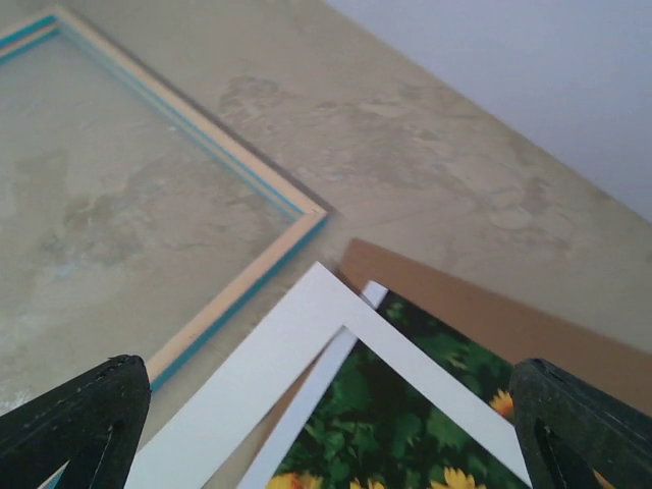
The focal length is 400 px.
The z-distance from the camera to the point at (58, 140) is 40.7 cm.
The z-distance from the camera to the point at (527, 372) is 8.8 cm.
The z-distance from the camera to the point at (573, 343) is 32.5 cm.
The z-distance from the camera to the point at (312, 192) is 38.8 cm.
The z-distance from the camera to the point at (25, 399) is 29.6 cm.
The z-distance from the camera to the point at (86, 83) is 44.5 cm.
